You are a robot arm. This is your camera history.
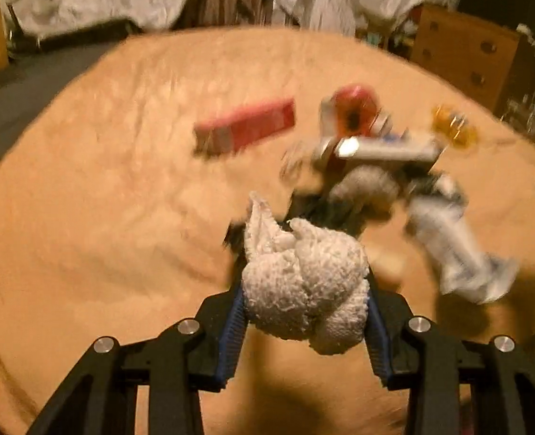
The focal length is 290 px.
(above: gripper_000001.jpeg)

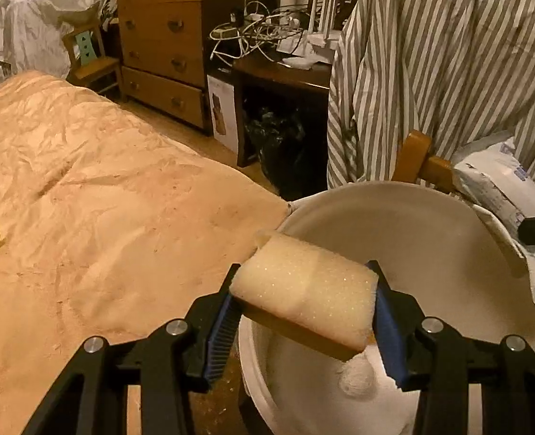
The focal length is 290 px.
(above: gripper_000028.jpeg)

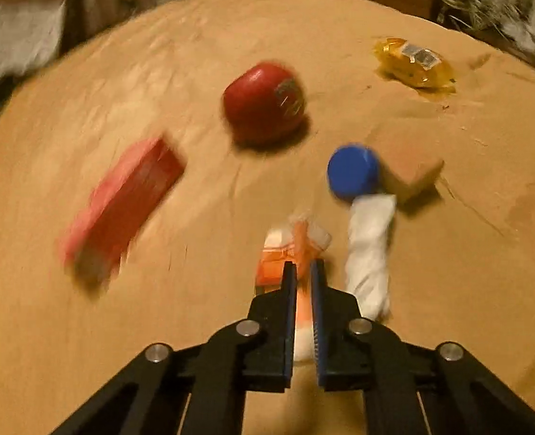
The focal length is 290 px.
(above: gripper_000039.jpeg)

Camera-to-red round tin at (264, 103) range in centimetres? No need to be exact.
22 cm

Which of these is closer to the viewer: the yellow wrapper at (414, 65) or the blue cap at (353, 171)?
The blue cap

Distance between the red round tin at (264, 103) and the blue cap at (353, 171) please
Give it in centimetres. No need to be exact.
9 cm

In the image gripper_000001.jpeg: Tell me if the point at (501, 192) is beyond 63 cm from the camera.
No

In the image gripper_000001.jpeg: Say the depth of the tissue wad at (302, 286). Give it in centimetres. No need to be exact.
9 cm

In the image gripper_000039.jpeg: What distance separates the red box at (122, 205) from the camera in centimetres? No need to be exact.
20 cm

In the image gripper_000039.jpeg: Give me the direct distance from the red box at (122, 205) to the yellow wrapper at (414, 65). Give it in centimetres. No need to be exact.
32 cm

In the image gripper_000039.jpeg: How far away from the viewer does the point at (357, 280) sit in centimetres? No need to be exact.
16 cm

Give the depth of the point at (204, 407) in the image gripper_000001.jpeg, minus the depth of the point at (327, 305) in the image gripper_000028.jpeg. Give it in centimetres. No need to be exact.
6 cm

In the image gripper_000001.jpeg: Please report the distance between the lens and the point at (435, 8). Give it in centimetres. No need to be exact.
118 cm

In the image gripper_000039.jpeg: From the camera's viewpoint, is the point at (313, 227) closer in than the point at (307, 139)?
Yes

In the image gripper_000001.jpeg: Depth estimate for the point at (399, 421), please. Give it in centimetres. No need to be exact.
15 cm

